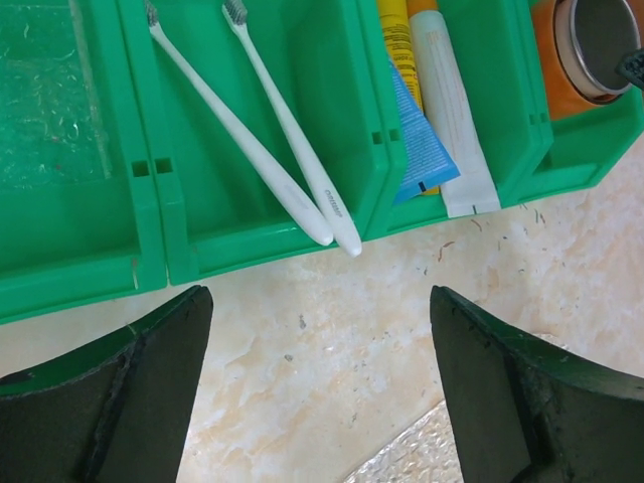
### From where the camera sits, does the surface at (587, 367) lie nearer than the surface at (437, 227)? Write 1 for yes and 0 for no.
1

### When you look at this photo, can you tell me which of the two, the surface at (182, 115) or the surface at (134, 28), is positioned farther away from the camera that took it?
The surface at (182, 115).

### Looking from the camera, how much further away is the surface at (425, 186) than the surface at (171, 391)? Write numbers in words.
Sixteen centimetres.

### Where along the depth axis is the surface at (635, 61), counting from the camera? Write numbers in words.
Twenty-five centimetres.

